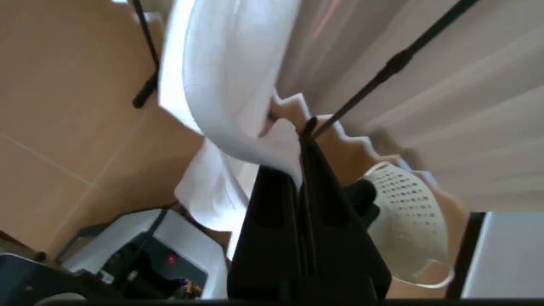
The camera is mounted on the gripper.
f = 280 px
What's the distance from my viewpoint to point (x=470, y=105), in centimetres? 86.2 centimetres
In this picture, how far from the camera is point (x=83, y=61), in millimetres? 1292 millimetres
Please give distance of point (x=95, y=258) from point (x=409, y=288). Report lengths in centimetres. 134.7 centimetres
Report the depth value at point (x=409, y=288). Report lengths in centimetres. 132.2 centimetres
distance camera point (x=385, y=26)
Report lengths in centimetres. 75.0 centimetres
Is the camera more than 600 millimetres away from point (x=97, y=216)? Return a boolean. true
